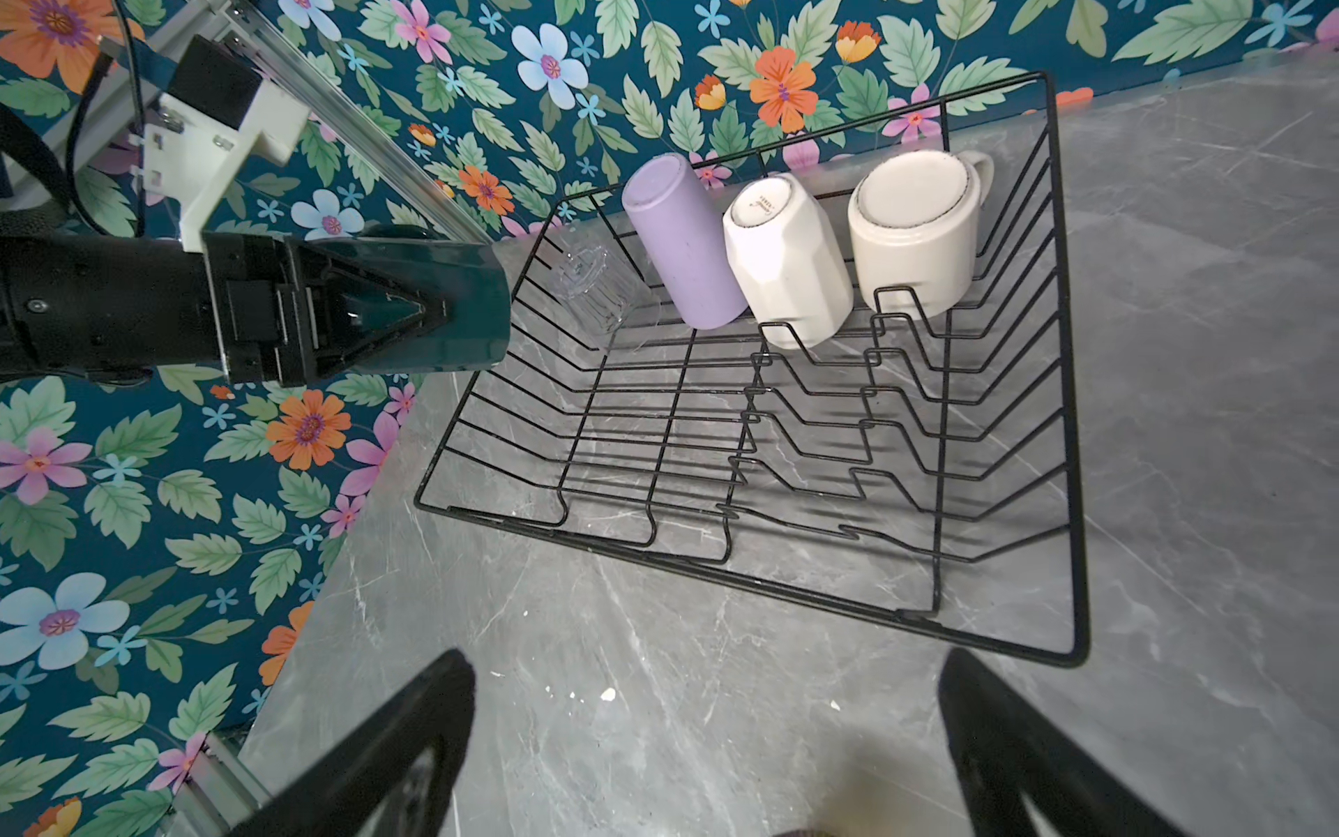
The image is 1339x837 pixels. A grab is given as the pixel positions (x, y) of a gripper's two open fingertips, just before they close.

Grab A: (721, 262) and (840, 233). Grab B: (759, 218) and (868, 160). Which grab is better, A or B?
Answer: A

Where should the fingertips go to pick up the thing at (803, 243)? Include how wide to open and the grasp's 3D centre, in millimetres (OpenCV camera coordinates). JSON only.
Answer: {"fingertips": [[723, 276], [840, 213]], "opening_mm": 90, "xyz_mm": [63, -109, 338]}

